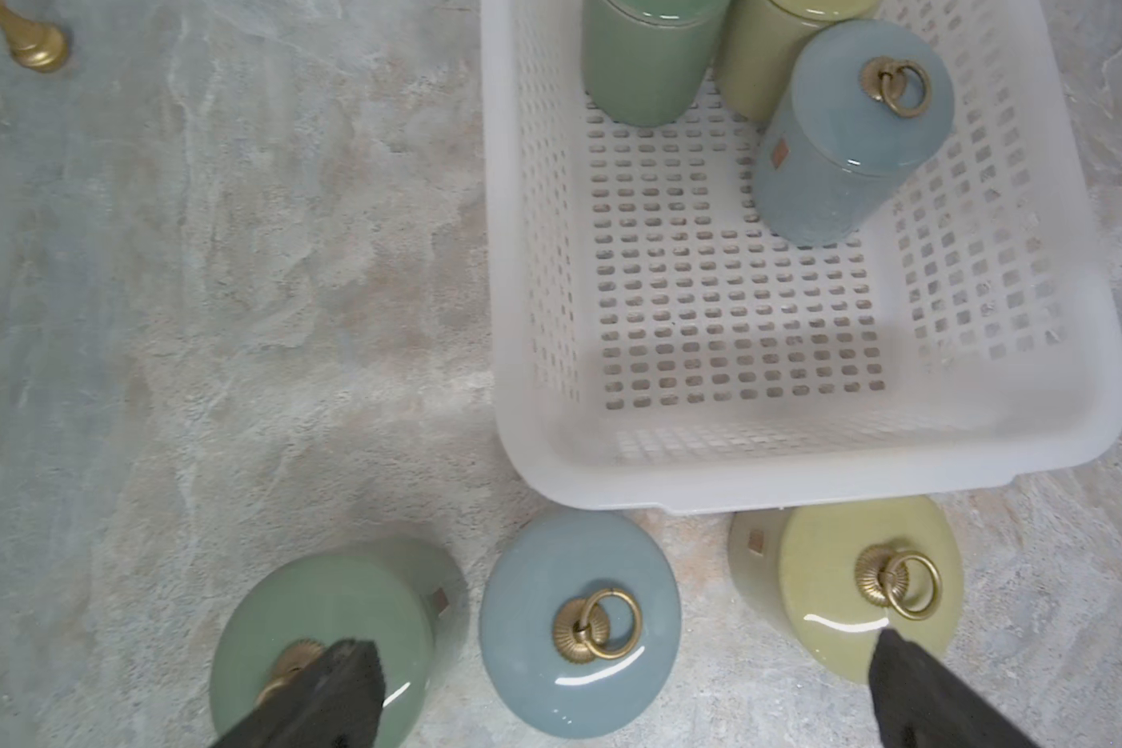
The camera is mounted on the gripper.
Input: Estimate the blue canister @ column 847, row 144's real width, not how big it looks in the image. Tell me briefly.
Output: About 2.8 inches, judging by the image.
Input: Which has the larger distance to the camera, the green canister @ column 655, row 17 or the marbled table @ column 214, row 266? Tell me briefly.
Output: The marbled table, I'd say.
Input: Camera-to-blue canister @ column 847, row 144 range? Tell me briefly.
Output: The blue canister @ column 847, row 144 sits about 9.9 inches away.
